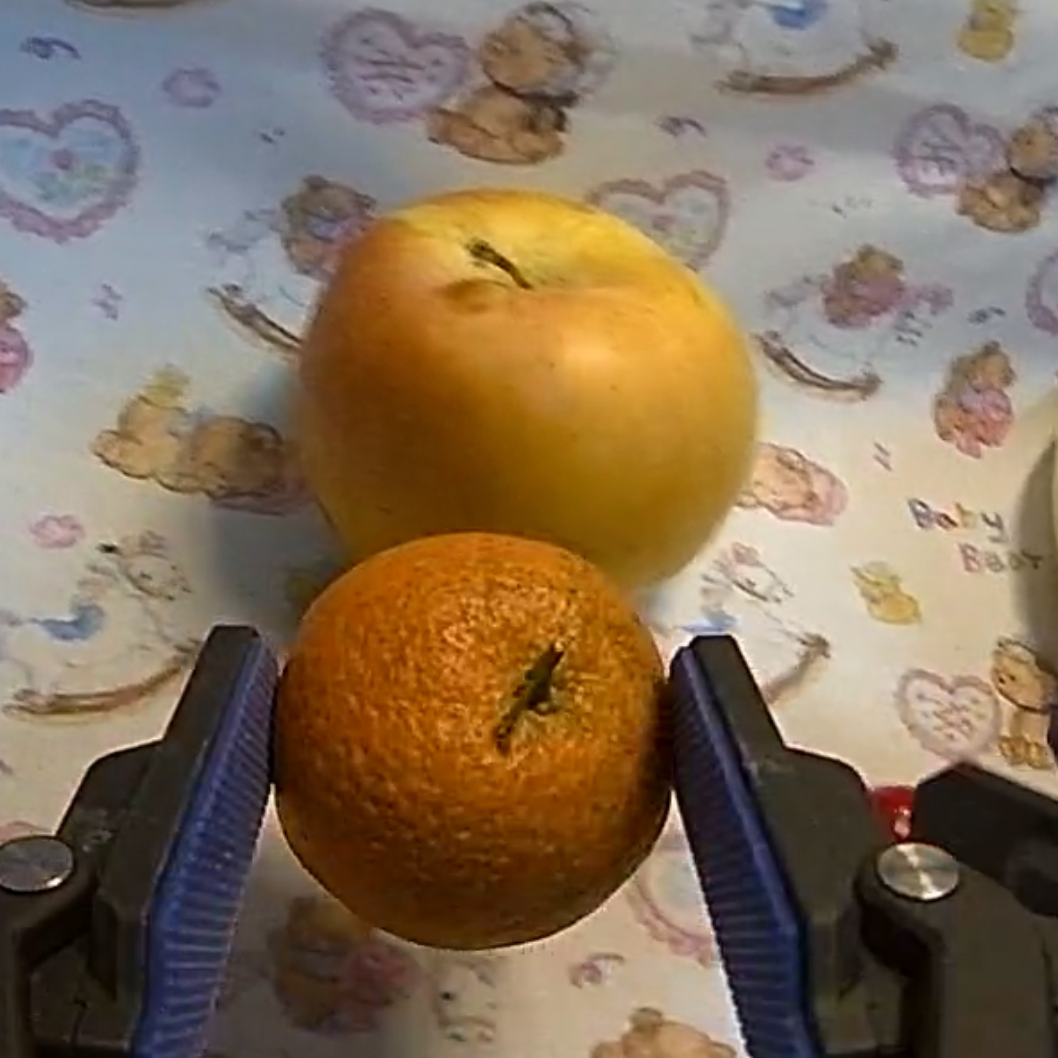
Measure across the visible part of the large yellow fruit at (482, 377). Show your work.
Real size: about 8.3 cm
Edge pixels: (301, 355), (754, 411)
Size in pixels = sqrt((754 - 301)^2 + (411 - 355)^2) = 456 px
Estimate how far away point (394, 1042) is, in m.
0.152
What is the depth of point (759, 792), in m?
0.087
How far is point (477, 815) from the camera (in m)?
0.102
